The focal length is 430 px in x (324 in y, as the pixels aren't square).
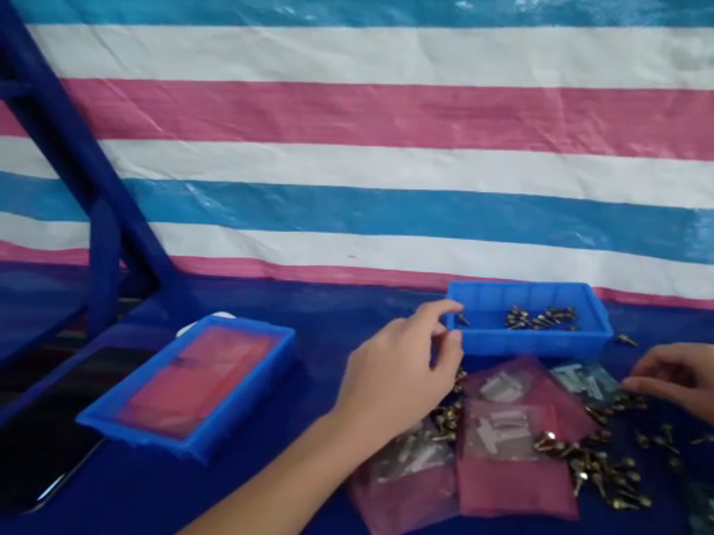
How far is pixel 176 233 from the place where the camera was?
570 millimetres

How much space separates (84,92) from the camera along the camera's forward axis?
0.463 meters

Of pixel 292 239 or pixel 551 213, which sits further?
pixel 292 239

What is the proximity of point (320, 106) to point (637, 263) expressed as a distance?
0.390 m

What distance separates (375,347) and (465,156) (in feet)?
0.891

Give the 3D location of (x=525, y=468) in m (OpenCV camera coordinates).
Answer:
(0.120, 0.189, 0.283)

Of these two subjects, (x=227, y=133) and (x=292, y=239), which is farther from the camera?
(x=292, y=239)

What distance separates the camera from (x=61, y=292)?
2.454ft

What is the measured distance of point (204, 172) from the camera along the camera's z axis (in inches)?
19.63

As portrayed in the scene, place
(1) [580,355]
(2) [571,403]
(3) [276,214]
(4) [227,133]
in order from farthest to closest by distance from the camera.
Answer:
(3) [276,214] > (4) [227,133] > (1) [580,355] > (2) [571,403]

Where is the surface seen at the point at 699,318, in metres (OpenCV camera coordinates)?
(0.391, 0.077, 0.431)

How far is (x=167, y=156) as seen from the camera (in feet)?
1.600

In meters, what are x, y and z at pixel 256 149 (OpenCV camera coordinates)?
(-0.100, -0.161, 0.468)

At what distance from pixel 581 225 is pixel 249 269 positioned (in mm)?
411

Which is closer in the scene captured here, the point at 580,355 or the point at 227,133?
the point at 580,355

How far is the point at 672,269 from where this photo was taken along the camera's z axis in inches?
16.19

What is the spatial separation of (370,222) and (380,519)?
363 millimetres

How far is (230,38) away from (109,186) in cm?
23.9

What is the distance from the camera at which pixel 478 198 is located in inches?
17.56

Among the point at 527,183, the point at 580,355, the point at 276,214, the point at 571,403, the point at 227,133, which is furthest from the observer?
the point at 276,214

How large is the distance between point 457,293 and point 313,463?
10.10 inches

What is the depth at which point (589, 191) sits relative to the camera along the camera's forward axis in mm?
403

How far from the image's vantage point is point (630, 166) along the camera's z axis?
37.9cm
